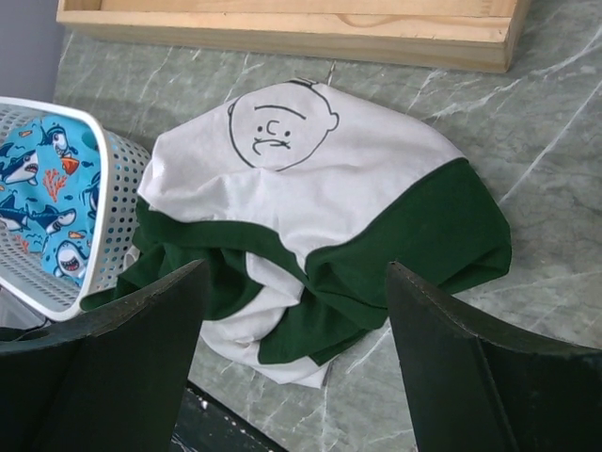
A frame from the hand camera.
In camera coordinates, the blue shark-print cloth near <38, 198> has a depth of 50.6 centimetres.
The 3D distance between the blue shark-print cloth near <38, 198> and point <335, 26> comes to 46.6 centimetres.
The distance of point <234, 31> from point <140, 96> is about 20.8 centimetres.
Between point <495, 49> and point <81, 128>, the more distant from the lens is point <81, 128>.
